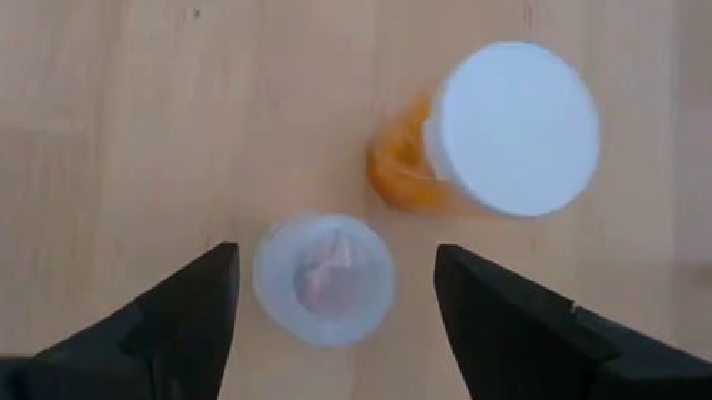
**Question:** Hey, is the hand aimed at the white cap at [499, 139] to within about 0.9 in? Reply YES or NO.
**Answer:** NO

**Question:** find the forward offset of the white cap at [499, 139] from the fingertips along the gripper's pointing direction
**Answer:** 1.6 cm

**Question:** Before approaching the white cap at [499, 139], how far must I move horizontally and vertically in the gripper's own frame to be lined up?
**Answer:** right 4.0 cm / up 2.8 cm

